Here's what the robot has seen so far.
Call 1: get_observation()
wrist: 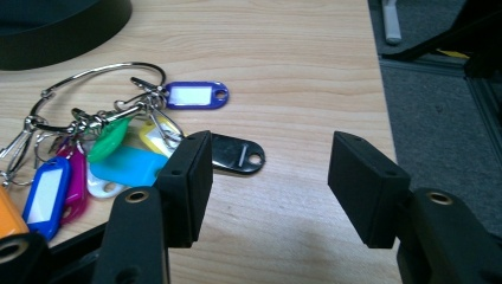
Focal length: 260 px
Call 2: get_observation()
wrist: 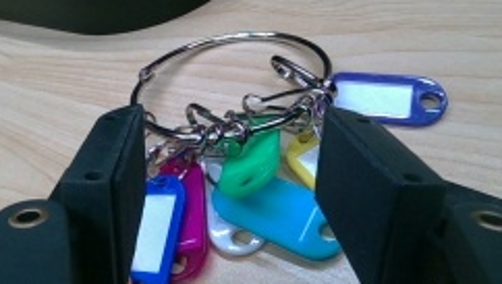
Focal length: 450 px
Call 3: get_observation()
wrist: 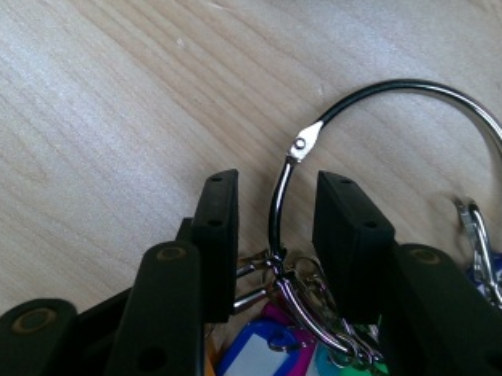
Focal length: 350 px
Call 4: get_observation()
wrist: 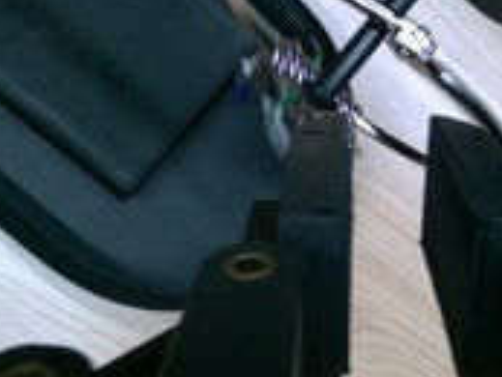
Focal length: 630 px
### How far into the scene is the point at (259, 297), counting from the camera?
around 6.9 cm

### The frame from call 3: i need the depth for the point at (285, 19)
around 10.5 cm

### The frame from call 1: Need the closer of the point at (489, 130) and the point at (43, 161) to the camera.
the point at (43, 161)

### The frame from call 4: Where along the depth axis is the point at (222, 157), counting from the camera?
around 30.0 cm

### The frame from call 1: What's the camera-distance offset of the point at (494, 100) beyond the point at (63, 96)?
around 87.6 cm

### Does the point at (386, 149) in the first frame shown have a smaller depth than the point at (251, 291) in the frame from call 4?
no

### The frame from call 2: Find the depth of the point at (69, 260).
around 5.9 cm

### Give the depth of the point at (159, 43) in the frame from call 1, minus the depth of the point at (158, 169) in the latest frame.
-7.4 cm

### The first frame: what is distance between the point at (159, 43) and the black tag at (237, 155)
around 14.4 cm

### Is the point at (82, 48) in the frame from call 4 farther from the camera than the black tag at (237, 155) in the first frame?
yes

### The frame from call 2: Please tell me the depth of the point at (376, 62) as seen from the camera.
around 20.1 cm

